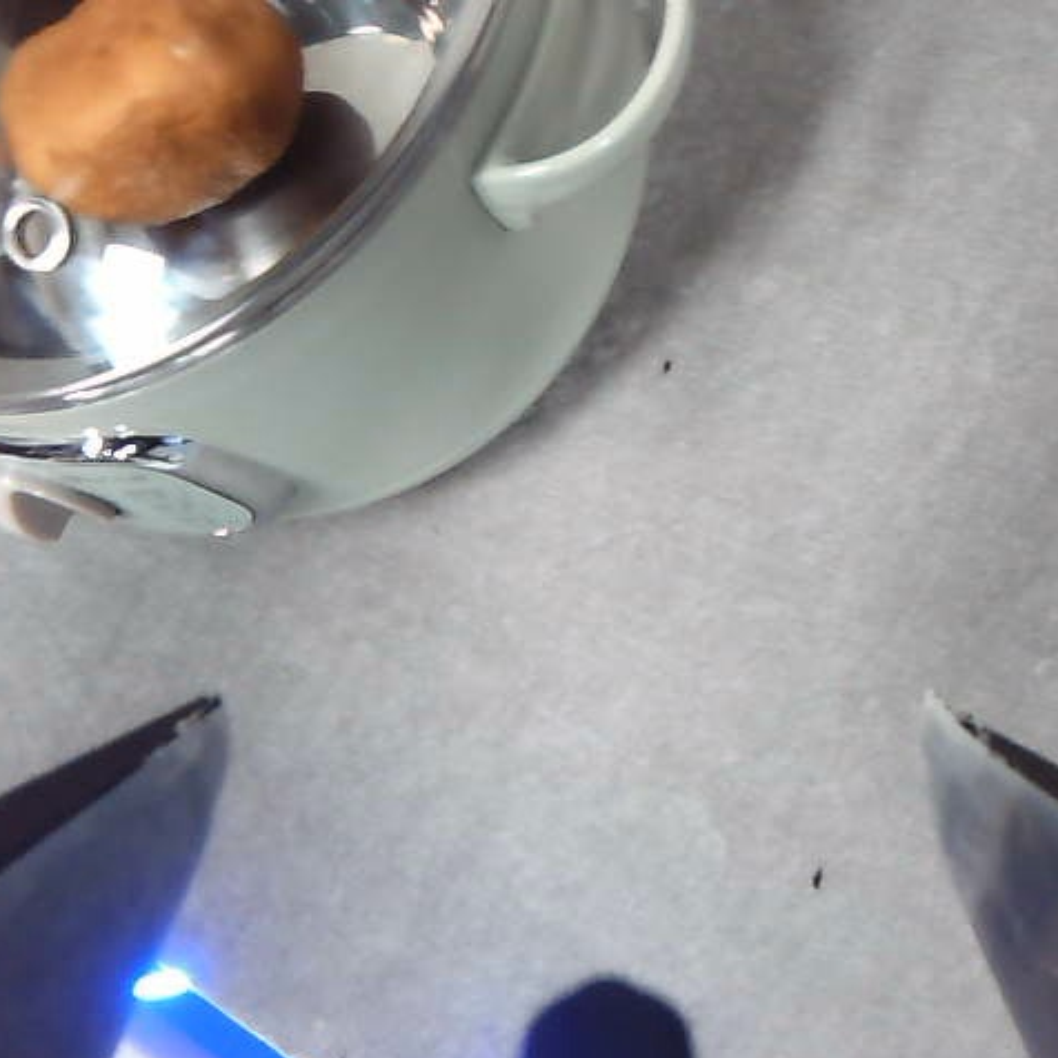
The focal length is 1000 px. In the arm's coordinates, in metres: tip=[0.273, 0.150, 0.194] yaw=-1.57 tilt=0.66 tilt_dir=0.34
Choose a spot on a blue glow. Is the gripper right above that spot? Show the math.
Blue glow: at (158, 983)
Going straight down, the gripper lands at: (739, 759)
Gap right in the image ≈ -0.002 m
Gap up in the image ≈ -0.018 m
Image right, in the arm's axes = (cos(yaw), sin(yaw)) = (cos(-1.57), sin(-1.57)) = (0.001, -1.000)
Image up, in the arm's axes = (-sin(yaw), cos(yaw)) = (1.000, 0.001)
Move = gap right × image right + gap up × image up = -0.002 × (0.001, -1.000) + (-0.018) × (1.000, 0.001) = (-0.018, 0.002) m
Goal = tip + move = (0.273, 0.150) + (-0.018, 0.002) = (0.255, 0.152) m
Distance to move = √((-0.018)² + 0.002²) = 0.018 m
Lined up (within 0.02 m)? 0.018 < 0.02, so yes
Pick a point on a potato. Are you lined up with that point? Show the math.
Potato: at (147, 101)
Going straight down, the gripper lands at: (739, 759)
Gap right in the image ≈ -0.146 m
Gap up in the image ≈ 0.173 m
Image right, in the arm's axes = (cos(yaw), sin(yaw)) = (cos(-1.57), sin(-1.57)) = (0.001, -1.000)
Image up, in the arm's axes = (-sin(yaw), cos(yaw)) = (1.000, 0.001)
Move = gap right × image right + gap up × image up = -0.146 × (0.001, -1.000) + 0.173 × (1.000, 0.001) = (0.173, 0.146) m
Goal = tip + move = (0.273, 0.150) + (0.173, 0.146) = (0.446, 0.296) m
Distance to move = √(0.173² + 0.146²) = 0.226 m
Lined up (within 0.02 m)? 0.226 ≥ 0.02, so no
